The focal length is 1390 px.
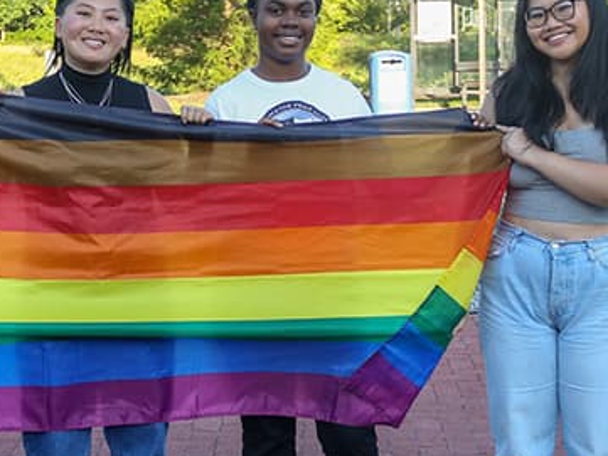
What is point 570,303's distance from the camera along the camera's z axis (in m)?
3.87

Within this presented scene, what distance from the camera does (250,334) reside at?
434 cm

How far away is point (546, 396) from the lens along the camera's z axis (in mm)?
3983

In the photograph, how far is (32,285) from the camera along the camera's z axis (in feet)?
13.6

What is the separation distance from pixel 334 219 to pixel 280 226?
0.56ft

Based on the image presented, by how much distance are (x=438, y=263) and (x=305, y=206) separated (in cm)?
46

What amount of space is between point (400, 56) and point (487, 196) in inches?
586

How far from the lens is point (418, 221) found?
4.36 meters

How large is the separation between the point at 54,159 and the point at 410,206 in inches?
43.9

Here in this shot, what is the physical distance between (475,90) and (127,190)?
77.0ft

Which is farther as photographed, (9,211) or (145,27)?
(145,27)

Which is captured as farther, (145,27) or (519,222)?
(145,27)

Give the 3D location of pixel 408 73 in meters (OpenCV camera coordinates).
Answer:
(1.41, -2.10, 18.98)

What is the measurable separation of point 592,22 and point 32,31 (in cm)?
4882

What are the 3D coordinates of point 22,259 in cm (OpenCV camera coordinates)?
(-85, 10, 417)

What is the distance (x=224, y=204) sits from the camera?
436 cm

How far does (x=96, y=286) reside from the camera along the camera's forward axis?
4.21 meters

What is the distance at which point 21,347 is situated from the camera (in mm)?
4161

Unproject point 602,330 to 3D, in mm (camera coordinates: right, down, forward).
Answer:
(817, 283, 3876)

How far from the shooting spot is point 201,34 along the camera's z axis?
2889 cm
